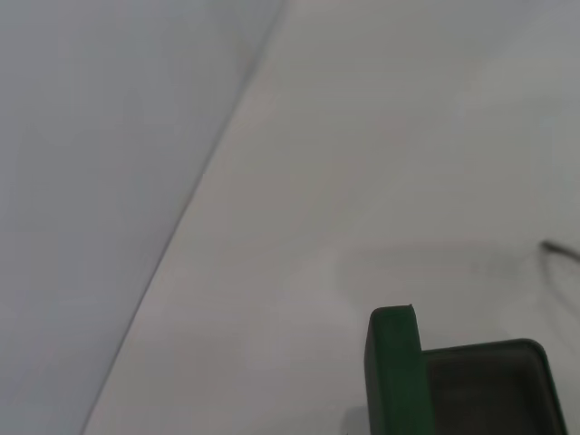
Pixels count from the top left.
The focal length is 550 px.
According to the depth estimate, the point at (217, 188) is 452 millimetres from the camera.
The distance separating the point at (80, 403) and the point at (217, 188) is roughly 188 millimetres.
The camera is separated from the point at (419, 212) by 369 millimetres.
